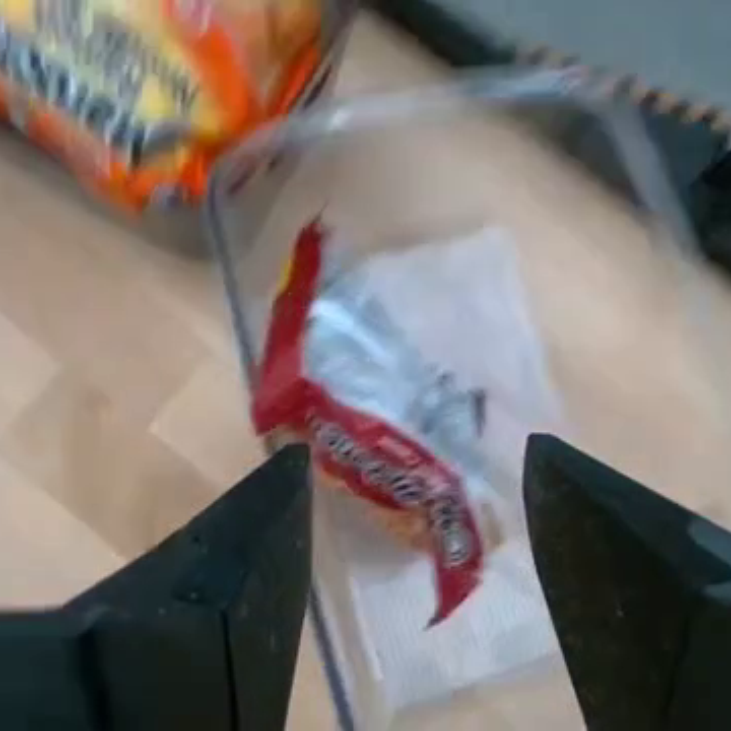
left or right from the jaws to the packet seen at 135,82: Left.
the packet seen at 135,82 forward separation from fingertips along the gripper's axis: 14 cm.
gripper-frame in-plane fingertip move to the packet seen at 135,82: 8 cm to the left and 7 cm up.
